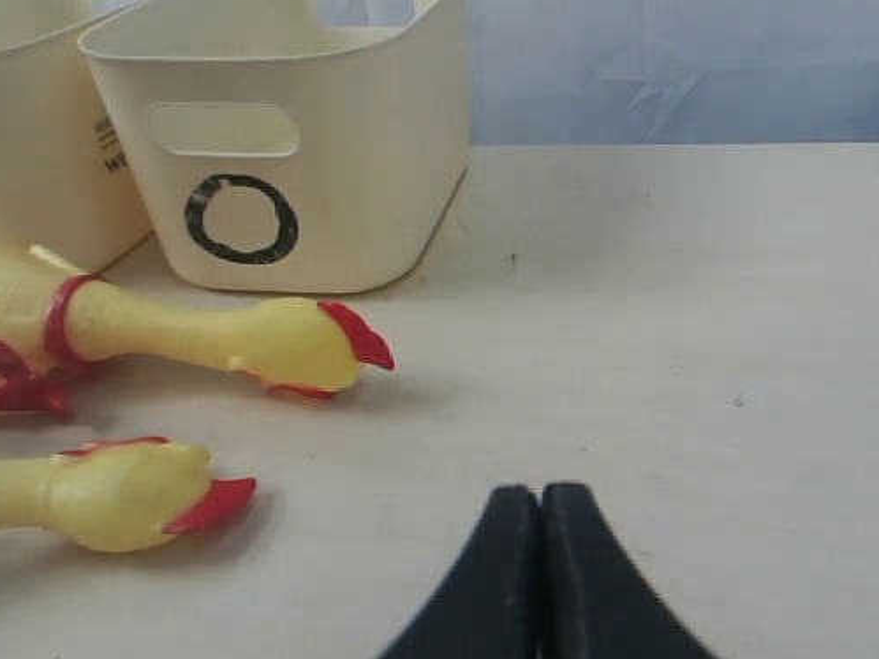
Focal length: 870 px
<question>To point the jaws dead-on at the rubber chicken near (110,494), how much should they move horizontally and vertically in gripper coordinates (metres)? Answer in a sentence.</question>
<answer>Aligning the claw with the rubber chicken near (110,494) in the gripper's own frame takes 0.165 metres to the left and 0.112 metres down.</answer>
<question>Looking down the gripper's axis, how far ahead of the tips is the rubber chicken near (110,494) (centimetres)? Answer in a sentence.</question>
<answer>To be level with the rubber chicken near (110,494), the gripper must still advance 19.6 centimetres.</answer>
